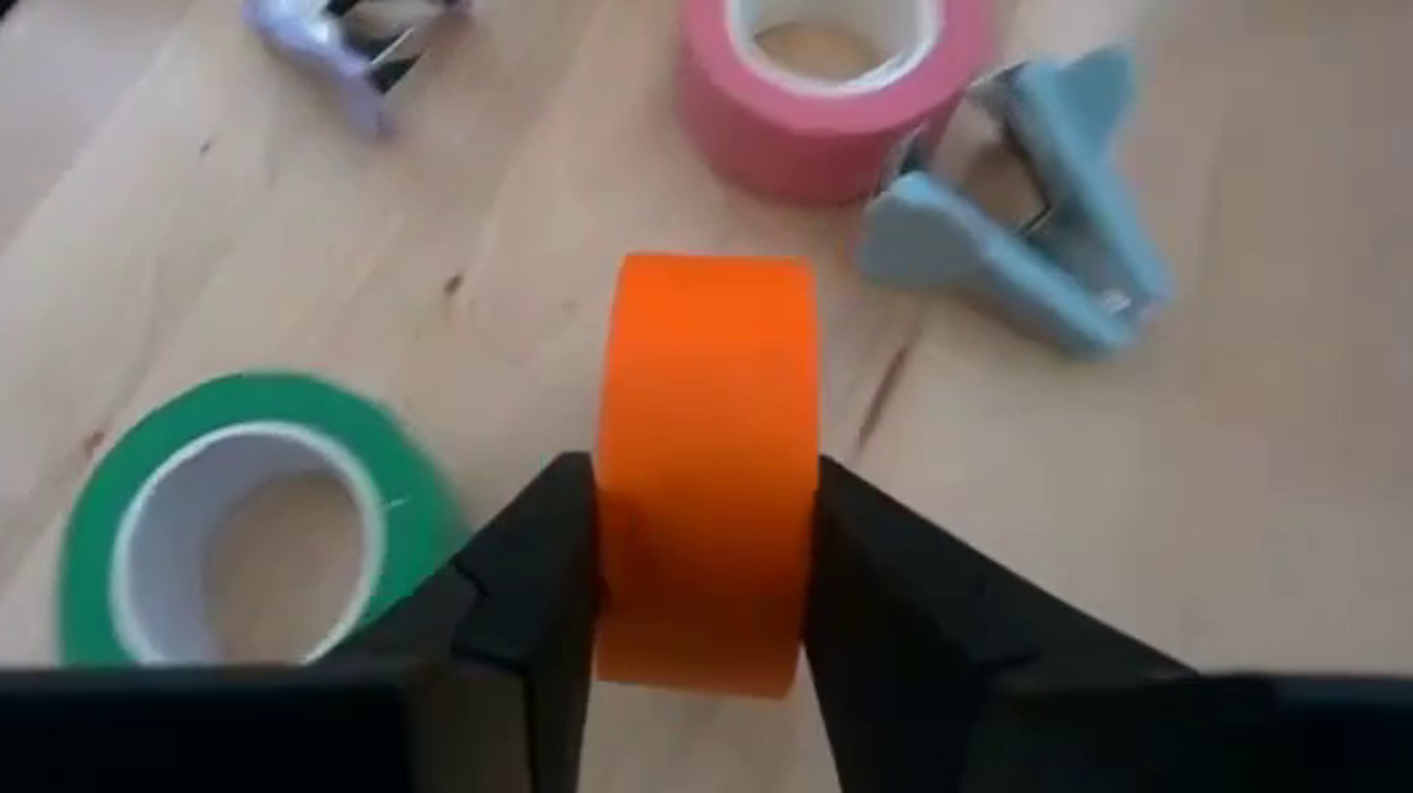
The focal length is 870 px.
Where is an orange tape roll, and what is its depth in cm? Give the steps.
Pixel: (711, 389)
Edge pixels: (693, 688), (721, 258)
Size in the image = √((721 − 693)² + (688 − 258)²) = 431 px
Physical size ≈ 5.4 cm
Distance = focal length × physical size ÷ size in the image = 870 × 5.4 ÷ 431 = 10.9 cm
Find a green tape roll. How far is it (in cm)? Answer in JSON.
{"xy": [262, 427], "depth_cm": 14.2}
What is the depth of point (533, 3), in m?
0.207
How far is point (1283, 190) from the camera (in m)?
0.180
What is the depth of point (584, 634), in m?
0.088
